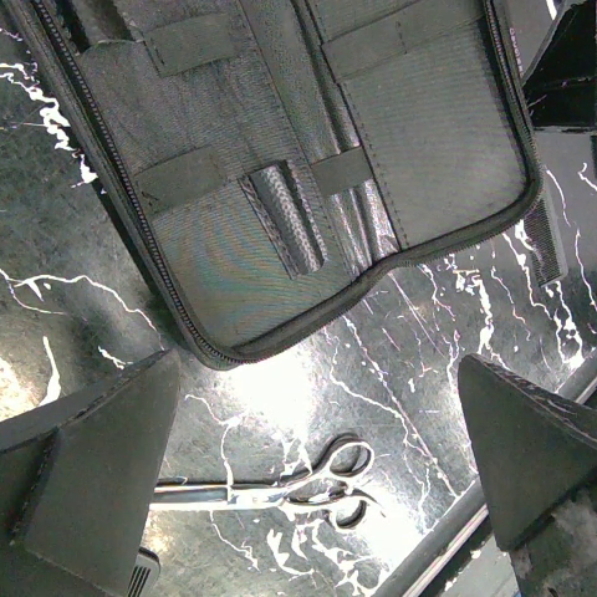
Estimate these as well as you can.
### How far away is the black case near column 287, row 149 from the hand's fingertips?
127 mm

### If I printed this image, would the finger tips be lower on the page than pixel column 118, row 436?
no

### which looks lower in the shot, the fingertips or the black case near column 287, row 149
the fingertips

